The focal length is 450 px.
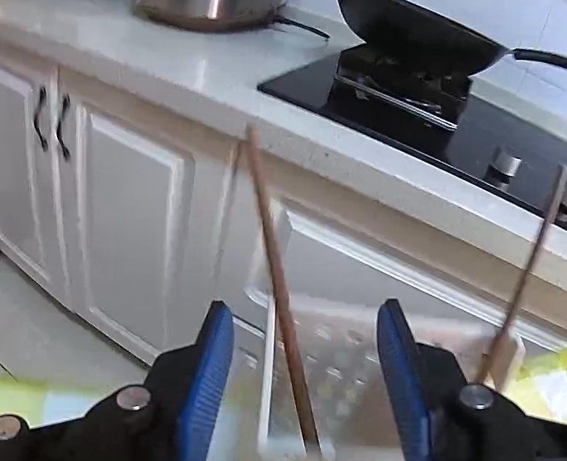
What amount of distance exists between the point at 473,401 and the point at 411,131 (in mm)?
553

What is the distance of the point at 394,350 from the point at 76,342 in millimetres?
1165

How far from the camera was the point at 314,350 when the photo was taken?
22.9cm

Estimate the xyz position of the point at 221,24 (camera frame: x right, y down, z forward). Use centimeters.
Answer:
(-12.1, -38.5, 76.8)

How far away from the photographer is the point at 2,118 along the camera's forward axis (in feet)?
2.652

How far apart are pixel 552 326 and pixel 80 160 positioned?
80.3 cm

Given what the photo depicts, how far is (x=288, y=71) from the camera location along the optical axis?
0.684m

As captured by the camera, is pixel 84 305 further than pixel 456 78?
Yes

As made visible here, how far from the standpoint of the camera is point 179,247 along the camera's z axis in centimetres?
72.9

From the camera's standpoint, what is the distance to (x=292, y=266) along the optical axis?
63.7cm

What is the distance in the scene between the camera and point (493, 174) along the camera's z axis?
0.539 metres

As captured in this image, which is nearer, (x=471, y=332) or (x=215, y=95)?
(x=471, y=332)

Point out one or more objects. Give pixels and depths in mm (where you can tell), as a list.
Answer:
- white perforated basket (344, 365): 235 mm
- brown chopstick (281, 300)
- black wok (417, 33): 563 mm

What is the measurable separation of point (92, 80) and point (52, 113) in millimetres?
139

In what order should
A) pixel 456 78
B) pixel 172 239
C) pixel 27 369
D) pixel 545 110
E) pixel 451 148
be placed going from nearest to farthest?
pixel 451 148
pixel 456 78
pixel 172 239
pixel 545 110
pixel 27 369

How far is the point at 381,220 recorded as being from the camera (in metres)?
0.530

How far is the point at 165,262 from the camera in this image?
76.6 cm

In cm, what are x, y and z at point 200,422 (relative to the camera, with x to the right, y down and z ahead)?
(-1.7, 3.9, 8.4)
